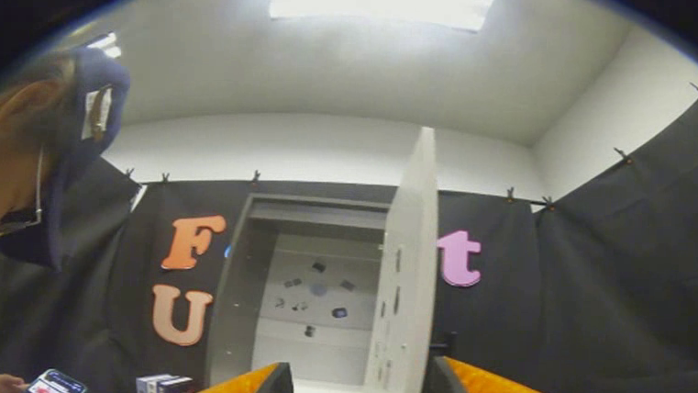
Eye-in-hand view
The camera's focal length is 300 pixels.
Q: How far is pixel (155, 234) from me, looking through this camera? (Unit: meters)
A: ~1.153 meters
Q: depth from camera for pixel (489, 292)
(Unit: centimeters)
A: ~96.9 centimeters
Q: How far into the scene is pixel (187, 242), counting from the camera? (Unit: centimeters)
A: ~111.6 centimeters
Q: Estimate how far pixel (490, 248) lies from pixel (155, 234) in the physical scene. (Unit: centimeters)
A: ~143.2 centimeters
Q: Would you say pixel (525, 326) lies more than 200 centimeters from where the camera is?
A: no
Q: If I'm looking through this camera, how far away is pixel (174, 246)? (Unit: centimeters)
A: ~110.8 centimeters
